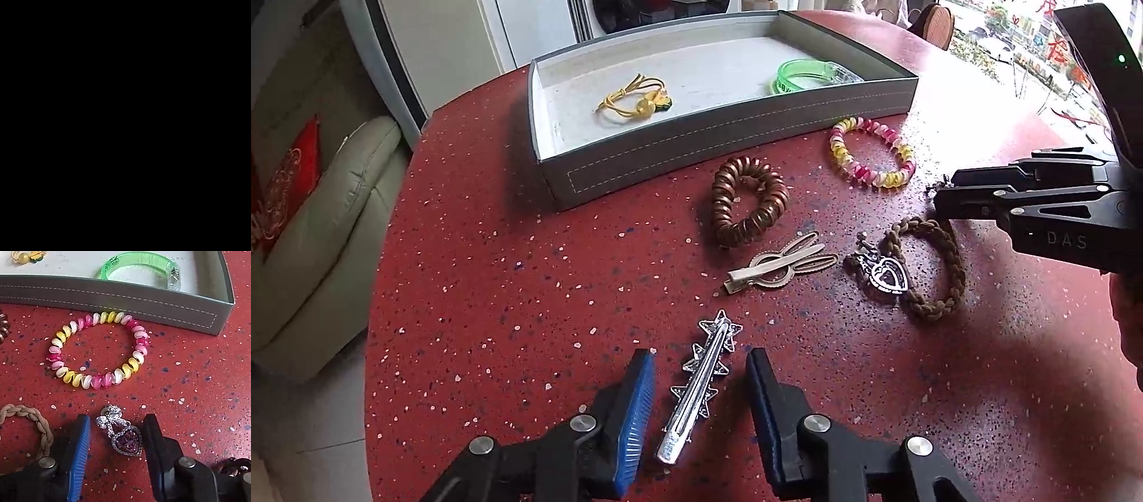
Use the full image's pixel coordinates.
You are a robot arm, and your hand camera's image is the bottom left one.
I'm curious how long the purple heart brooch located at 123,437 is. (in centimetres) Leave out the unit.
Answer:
3.5
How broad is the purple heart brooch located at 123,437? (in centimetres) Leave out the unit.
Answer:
1.6
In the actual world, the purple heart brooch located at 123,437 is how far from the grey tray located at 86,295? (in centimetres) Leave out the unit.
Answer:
10.6
